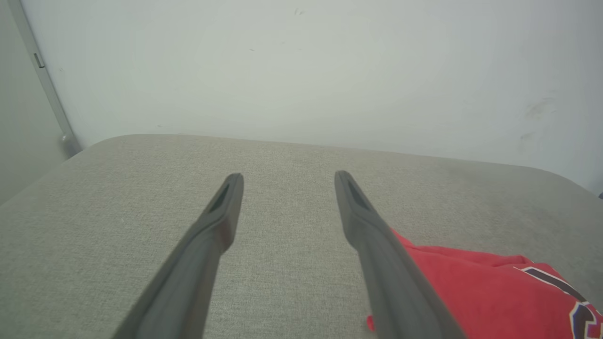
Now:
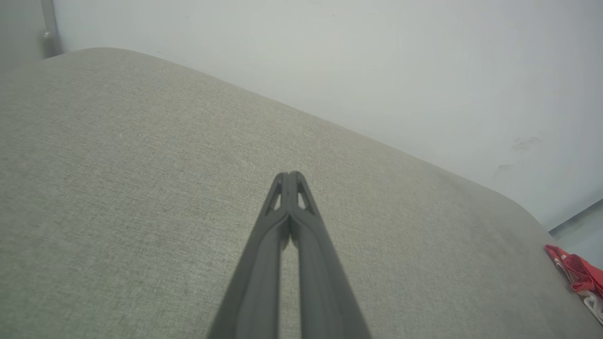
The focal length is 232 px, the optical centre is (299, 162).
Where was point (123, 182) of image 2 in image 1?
[126, 264]
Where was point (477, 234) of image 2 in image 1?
[499, 224]
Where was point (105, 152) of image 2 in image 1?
[110, 240]
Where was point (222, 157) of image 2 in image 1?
hidden
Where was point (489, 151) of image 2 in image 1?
[502, 125]
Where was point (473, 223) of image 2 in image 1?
[492, 213]
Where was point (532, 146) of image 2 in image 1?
[547, 107]
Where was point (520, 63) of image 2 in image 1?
[500, 31]
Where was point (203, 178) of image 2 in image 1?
hidden
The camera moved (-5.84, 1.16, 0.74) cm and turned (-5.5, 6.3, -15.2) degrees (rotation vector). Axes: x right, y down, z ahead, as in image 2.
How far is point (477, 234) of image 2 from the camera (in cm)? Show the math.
In image 1: (499, 224)
Lens distortion: too large to triangulate
Estimated depth ≈ 36.0 cm
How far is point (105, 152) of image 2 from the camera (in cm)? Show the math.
In image 1: (110, 240)
Lens distortion: too large to triangulate
Estimated depth ≈ 22.2 cm
